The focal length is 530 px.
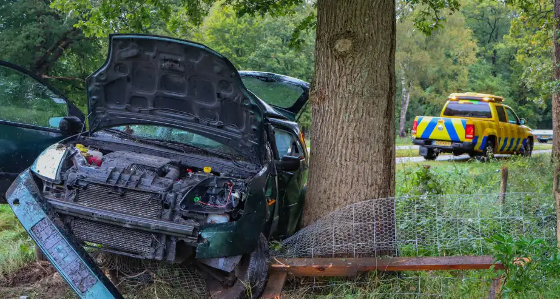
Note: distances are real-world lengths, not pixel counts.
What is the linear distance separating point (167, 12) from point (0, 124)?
312cm

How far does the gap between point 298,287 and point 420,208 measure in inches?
49.9

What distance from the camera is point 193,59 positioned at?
4.69 m

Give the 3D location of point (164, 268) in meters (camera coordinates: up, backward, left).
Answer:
(-1.09, -4.81, 1.05)

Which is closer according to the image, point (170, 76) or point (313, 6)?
point (170, 76)

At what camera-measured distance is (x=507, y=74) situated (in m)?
45.1

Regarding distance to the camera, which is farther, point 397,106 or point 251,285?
point 397,106

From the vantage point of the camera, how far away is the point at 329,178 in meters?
5.13

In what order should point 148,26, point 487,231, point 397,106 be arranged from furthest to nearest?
point 397,106 → point 148,26 → point 487,231

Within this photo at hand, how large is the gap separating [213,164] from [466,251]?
7.72 feet

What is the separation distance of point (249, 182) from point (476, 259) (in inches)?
71.1

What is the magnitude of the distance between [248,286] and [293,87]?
144 inches

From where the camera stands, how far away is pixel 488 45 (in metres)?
46.5

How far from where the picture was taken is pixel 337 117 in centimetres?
505

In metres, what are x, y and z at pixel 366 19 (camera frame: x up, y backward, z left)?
(1.18, -4.91, -0.79)

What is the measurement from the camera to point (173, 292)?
15.0 ft

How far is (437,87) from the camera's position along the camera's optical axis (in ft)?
128

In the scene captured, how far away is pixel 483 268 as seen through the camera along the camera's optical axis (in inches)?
154

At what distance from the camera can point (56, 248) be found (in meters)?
3.93

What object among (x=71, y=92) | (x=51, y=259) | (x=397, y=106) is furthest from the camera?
(x=397, y=106)

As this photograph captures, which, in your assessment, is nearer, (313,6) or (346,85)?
(346,85)

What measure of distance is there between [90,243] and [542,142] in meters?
34.7

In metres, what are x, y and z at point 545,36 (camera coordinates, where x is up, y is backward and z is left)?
(2.62, -12.69, -6.11)
